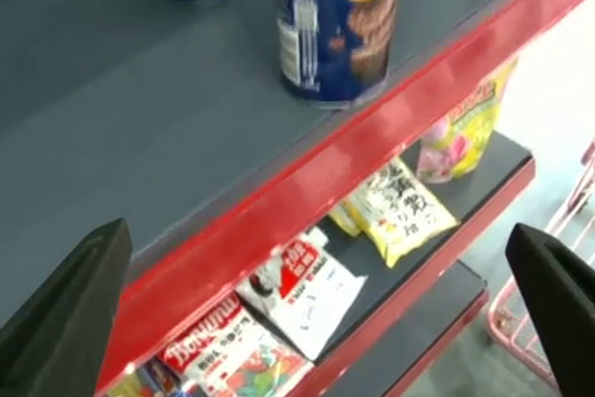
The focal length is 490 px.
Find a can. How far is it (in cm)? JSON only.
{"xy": [337, 15], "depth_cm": 23.7}
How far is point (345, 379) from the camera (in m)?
1.034
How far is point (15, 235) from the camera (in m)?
0.257
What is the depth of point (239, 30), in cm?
33.0
